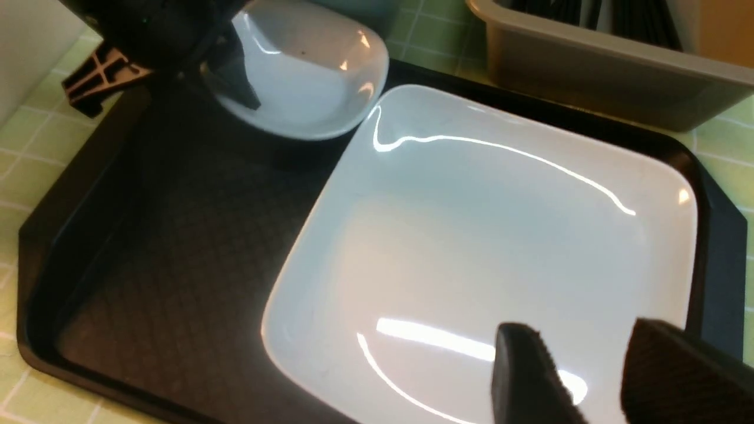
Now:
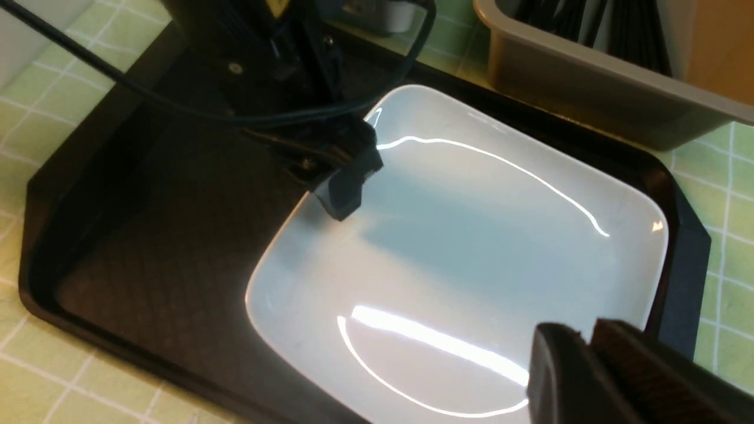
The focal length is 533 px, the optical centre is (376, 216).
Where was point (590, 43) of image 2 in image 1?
[592, 26]
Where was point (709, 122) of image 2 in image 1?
[729, 96]
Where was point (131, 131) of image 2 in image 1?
[122, 166]
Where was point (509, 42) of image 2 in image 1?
[506, 33]
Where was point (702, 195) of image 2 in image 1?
[730, 173]
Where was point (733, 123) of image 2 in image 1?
[753, 95]
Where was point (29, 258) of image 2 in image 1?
[26, 309]
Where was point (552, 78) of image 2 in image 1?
[556, 66]
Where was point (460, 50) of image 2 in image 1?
[456, 48]
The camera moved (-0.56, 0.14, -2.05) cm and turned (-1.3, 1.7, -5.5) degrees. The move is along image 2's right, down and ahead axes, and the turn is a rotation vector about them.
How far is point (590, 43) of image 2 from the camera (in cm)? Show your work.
In image 1: (592, 26)
Lens distortion: small
With the camera's turn undone = (592, 26) rotated by (1.3, -1.7, 5.5) degrees = (593, 35)
Shift in y = 35 - 43 = -8 px, too small to triangulate
Depth by eye ≈ 47.7 cm
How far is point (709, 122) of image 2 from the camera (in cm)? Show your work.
In image 1: (729, 96)
Lens distortion: small
With the camera's turn undone = (729, 96) rotated by (1.3, -1.7, 5.5) degrees = (718, 119)
Shift in x = 718 - 709 = 9 px, too small to triangulate
Depth by eye ≈ 38.0 cm
